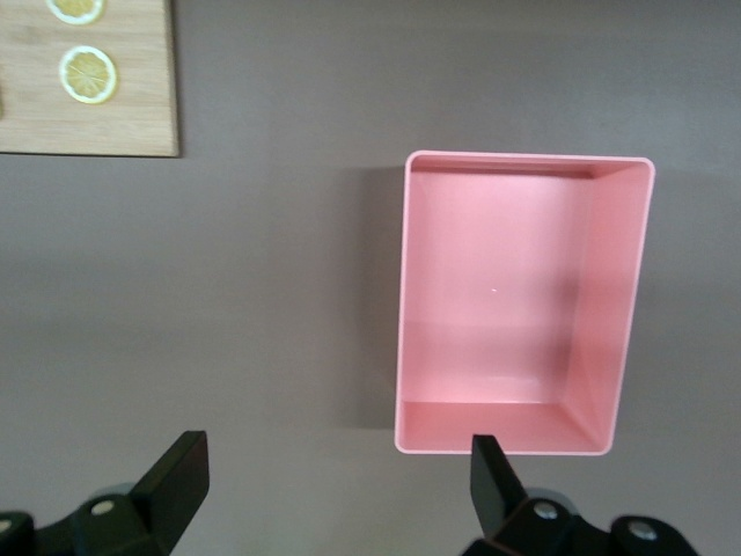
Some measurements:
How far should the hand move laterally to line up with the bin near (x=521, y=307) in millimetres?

It's 200 mm to the right.

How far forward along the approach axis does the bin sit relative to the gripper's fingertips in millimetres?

That'd be 395 mm.

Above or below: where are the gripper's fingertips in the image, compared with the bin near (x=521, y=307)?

In the image, the gripper's fingertips are below the bin near (x=521, y=307).

